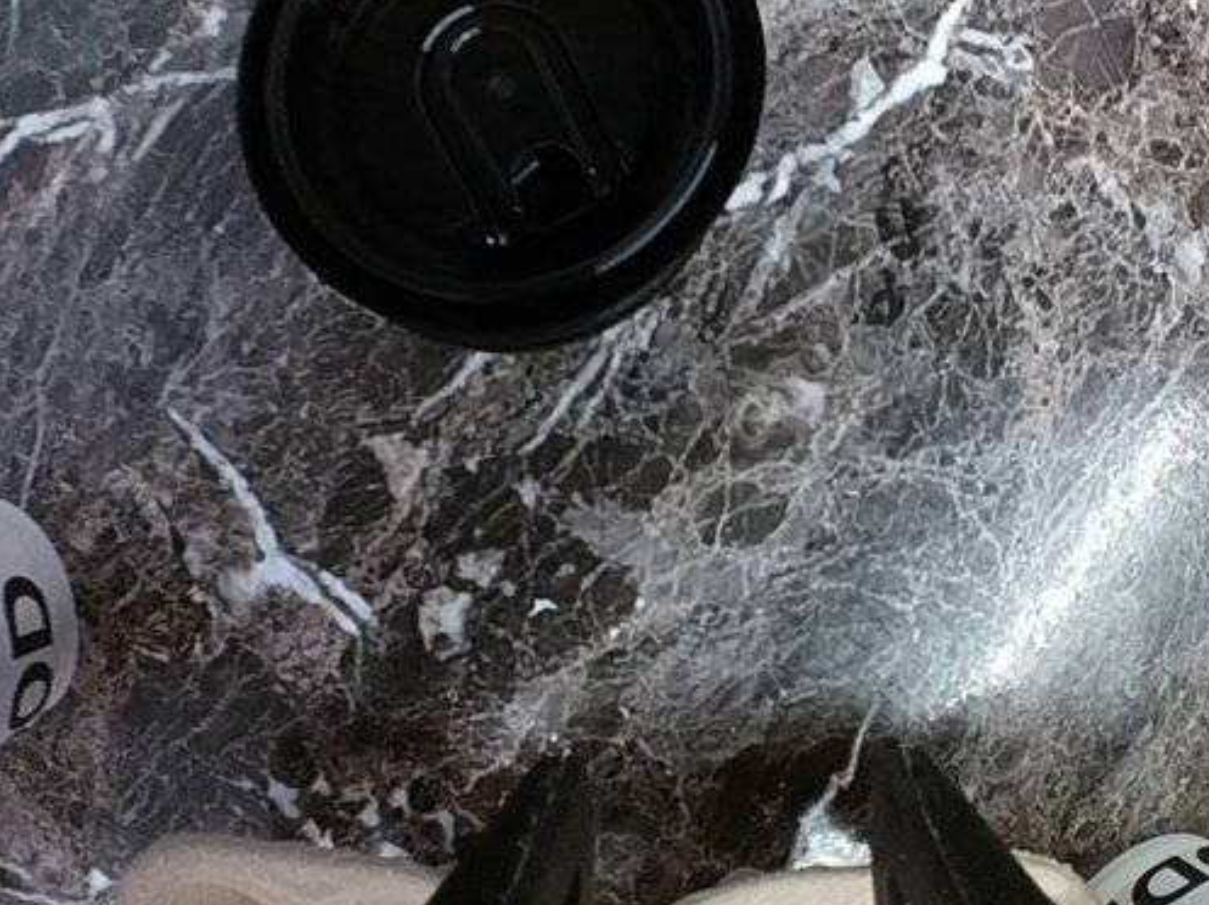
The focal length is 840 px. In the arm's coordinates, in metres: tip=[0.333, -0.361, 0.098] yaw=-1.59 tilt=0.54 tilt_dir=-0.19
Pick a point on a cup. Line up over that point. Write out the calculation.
Cup: at (18, 638)
Going straight down, the gripper lands at: (693, 640)
Error right in the image ≈ -0.155 m
Error up in the image ≈ -0.004 m
Image right, in the arm's axes = (cos(yaw), sin(yaw)) = (cos(-1.59), sin(-1.59)) = (-0.019, -1.000)
Image up, in the arm's axes = (-sin(yaw), cos(yaw)) = (1.000, -0.019)
Move = error right × image right + error up × image up = -0.155 × (-0.019, -1.000) + (-0.004) × (1.000, -0.019) = (-0.001, 0.155) m
Target = tip + move = (0.333, -0.361) + (-0.001, 0.155) = (0.332, -0.206) m
Length of the move = √((-0.001)² + 0.155²) = 0.155 m
Lined up to begin with (within 0.02 m)? 0.155 ≥ 0.02, so no
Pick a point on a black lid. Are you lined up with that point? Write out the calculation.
Black lid: at (504, 76)
Going straight down, the gripper lands at: (693, 640)
Error right in the image ≈ -0.035 m
Error up in the image ≈ 0.107 m
Image right, in the arm's axes = (cos(yaw), sin(yaw)) = (cos(-1.59), sin(-1.59)) = (-0.019, -1.000)
Image up, in the arm's axes = (-sin(yaw), cos(yaw)) = (1.000, -0.019)
Move = error right × image right + error up × image up = -0.035 × (-0.019, -1.000) + 0.107 × (1.000, -0.019) = (0.108, 0.033) m
Target = tip + move = (0.333, -0.361) + (0.108, 0.033) = (0.441, -0.328) m
Length of the move = √(0.108² + 0.033²) = 0.113 m
Lined up (within 0.02 m)? 0.113 ≥ 0.02, so no
